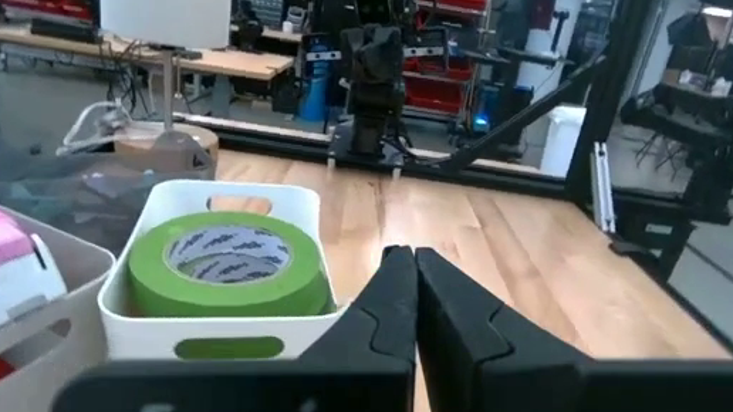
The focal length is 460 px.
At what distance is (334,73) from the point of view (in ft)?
1.905

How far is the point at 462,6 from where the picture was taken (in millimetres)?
4198

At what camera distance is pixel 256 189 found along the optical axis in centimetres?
41.7

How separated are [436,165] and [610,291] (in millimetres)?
338

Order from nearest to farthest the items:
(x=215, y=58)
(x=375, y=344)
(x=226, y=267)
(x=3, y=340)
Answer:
(x=375, y=344) < (x=3, y=340) < (x=226, y=267) < (x=215, y=58)

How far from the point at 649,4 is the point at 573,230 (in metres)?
0.345

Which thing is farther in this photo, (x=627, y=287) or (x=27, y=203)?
(x=627, y=287)

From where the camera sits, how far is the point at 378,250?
51.0 cm

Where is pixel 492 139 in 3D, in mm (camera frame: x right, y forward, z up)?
(203, 736, 107)

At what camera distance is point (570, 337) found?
0.415m

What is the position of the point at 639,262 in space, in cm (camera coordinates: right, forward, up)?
(35.4, 58.7, -7.2)

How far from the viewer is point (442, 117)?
14.184ft

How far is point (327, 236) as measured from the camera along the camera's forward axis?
525 mm

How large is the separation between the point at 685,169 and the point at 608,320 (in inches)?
21.28

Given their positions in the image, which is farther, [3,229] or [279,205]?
[279,205]

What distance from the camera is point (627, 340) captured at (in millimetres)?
423

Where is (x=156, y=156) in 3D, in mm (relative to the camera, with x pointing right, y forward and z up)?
(-234, 515, 55)

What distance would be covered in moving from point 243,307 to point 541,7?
14.387 feet

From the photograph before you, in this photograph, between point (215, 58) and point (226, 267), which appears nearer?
point (226, 267)

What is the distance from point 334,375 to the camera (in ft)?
0.116

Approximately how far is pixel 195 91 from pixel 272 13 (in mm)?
956

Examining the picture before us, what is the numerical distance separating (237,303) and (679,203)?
2.673 ft

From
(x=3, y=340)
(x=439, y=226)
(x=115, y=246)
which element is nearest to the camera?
(x=3, y=340)
